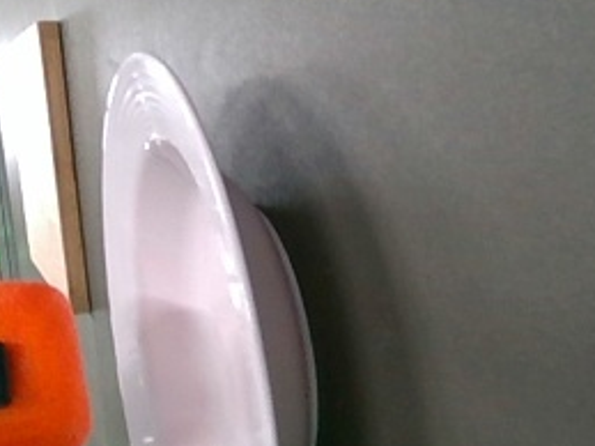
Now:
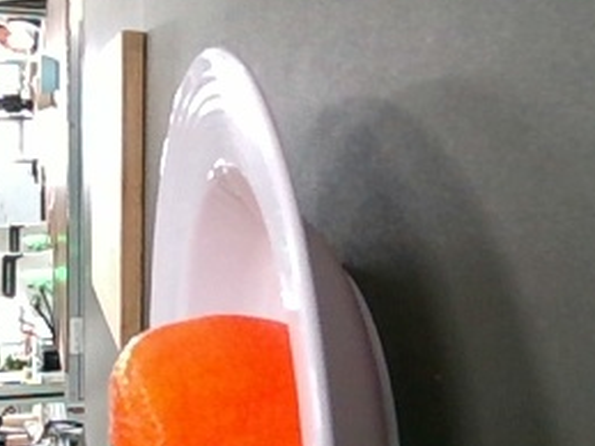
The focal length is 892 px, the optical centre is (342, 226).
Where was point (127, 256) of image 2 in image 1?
[66, 227]
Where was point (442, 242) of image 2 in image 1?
[323, 176]
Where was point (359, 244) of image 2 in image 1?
[266, 188]
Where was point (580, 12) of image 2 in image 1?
[386, 19]
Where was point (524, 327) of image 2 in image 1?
[377, 225]
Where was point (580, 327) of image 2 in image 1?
[406, 218]
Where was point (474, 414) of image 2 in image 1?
[355, 290]
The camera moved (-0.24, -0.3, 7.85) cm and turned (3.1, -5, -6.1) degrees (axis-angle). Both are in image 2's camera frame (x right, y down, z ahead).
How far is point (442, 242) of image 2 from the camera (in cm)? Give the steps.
In image 1: (323, 176)
Lens distortion: small
With the camera's turn undone = (323, 176) rotated by (-3.1, 5, 6.1) degrees = (404, 227)
Shift in x = 404 - 442 = -38 px
Pixels from centre = 404 - 342 = 62 px
Depth = (focal length * move right - pixels from centre * move ahead) / shift = (892 * (-0.24) - 62 * 7.85) / (-38) = (-214.08 - 486.7) / (-38) = -700.78 / (-38) = 18.4 cm
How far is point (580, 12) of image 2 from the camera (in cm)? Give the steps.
In image 1: (386, 19)
Lens distortion: small
With the camera's turn undone = (386, 19) rotated by (-3.1, 5, 6.1) degrees = (483, 78)
Shift in x = 483 - 580 = -97 px
Pixels from centre = 483 - 342 = 141 px
Depth = (focal length * move right - pixels from centre * move ahead) / shift = (892 * (-0.24) - 141 * 7.85) / (-97) = (-214.08 - 1106.85) / (-97) = -1320.93 / (-97) = 13.6 cm
